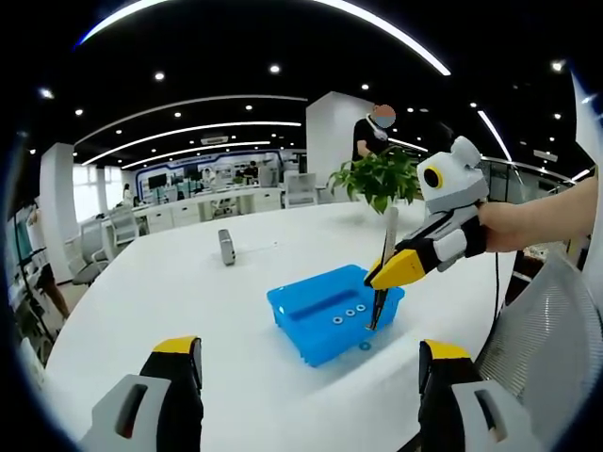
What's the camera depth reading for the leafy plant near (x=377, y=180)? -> 26.8 inches
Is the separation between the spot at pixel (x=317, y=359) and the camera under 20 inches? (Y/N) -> Y
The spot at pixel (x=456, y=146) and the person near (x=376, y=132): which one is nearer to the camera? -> The spot at pixel (x=456, y=146)
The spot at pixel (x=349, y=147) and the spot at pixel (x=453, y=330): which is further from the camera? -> The spot at pixel (x=349, y=147)
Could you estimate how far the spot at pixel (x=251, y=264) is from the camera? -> 19.0 inches
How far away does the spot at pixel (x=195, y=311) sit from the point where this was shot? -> 11.8 inches
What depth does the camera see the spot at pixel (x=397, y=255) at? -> 6.6 inches
